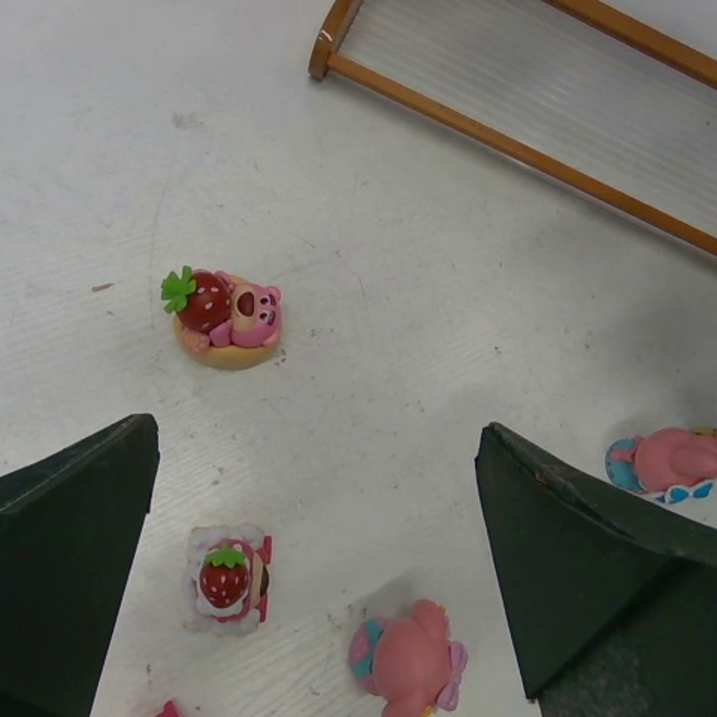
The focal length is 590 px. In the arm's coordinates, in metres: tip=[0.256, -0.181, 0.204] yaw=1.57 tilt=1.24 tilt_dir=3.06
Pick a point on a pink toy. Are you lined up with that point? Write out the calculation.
Pink toy: at (405, 660)
Where the gripper would land, going straight down: (251, 509)
Error right in the image ≈ 0.070 m
Error up in the image ≈ -0.072 m
Image right, in the arm's axes = (cos(yaw), sin(yaw)) = (cos(1.57), sin(1.57)) = (0.001, 1.000)
Image up, in the arm's axes = (-sin(yaw), cos(yaw)) = (-1.000, 0.001)
Move = error right × image right + error up × image up = 0.070 × (0.001, 1.000) + (-0.072) × (-1.000, 0.001) = (0.072, 0.070) m
New position = tip + move = (0.256, -0.181) + (0.072, 0.070) = (0.328, -0.111) m
Distance to move = √(0.072² + 0.070²) = 0.100 m
Lined up (within 0.02 m)? 0.100 ≥ 0.02, so no
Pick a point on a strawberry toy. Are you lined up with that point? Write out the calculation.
Strawberry toy: at (196, 295)
Where the gripper would land, going straight down: (251, 509)
Error right in the image ≈ -0.039 m
Error up in the image ≈ 0.100 m
Image right, in the arm's axes = (cos(yaw), sin(yaw)) = (cos(1.57), sin(1.57)) = (0.001, 1.000)
Image up, in the arm's axes = (-sin(yaw), cos(yaw)) = (-1.000, 0.001)
Move = error right × image right + error up × image up = -0.039 × (0.001, 1.000) + 0.100 × (-1.000, 0.001) = (-0.100, -0.039) m
New position = tip + move = (0.256, -0.181) + (-0.100, -0.039) = (0.156, -0.220) m
Distance to move = √((-0.100)² + (-0.039)²) = 0.107 m
Lined up (within 0.02 m)? 0.107 ≥ 0.02, so no
